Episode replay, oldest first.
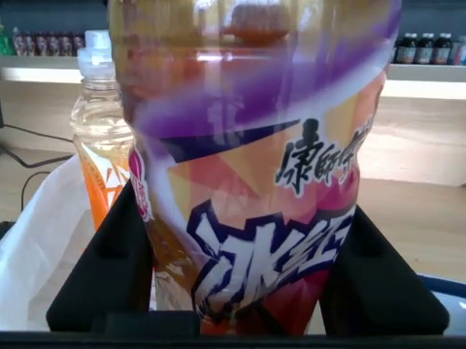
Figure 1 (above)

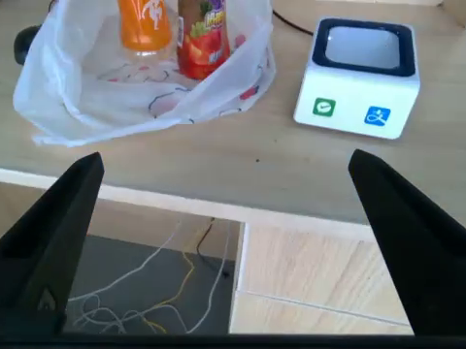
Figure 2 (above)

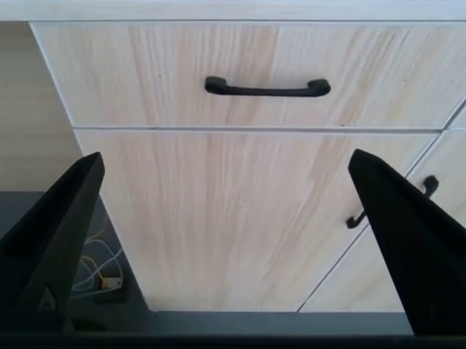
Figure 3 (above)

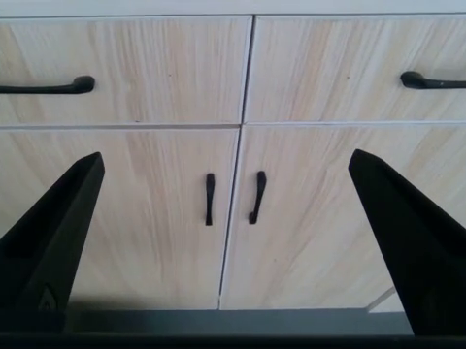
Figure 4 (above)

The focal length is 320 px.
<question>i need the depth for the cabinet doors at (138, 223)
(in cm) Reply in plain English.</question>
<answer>The depth at the cabinet doors at (138, 223) is 61.5 centimeters.</answer>
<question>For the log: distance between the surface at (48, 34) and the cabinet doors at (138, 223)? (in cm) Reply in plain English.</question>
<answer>The vector from the surface at (48, 34) to the cabinet doors at (138, 223) has a length of 40.3 centimeters.</answer>
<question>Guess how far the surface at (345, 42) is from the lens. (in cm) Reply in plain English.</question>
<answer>The depth at the surface at (345, 42) is 33.4 centimeters.</answer>
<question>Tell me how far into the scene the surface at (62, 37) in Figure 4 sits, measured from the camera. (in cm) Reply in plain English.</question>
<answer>In camera coordinates, the surface at (62, 37) in Figure 4 has a depth of 28.5 centimeters.</answer>
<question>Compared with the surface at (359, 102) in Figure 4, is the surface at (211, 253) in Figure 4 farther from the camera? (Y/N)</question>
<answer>Y.</answer>
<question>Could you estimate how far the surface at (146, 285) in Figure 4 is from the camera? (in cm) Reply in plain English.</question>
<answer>The estimated depth of the surface at (146, 285) in Figure 4 from the camera is 84.0 centimeters.</answer>
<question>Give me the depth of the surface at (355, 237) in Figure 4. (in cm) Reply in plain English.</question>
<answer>Relative to the camera, the surface at (355, 237) in Figure 4 sits at a depth of 68.8 centimeters.</answer>
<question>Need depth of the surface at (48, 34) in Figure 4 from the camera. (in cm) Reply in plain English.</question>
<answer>The camera's distance to the surface at (48, 34) in Figure 4 comes out to 28.2 centimeters.</answer>
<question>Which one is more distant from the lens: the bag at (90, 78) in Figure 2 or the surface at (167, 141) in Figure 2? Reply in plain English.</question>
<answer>Of the bag at (90, 78) in Figure 2 and the surface at (167, 141) in Figure 2, the one farther from the camera is the bag at (90, 78) in Figure 2.</answer>
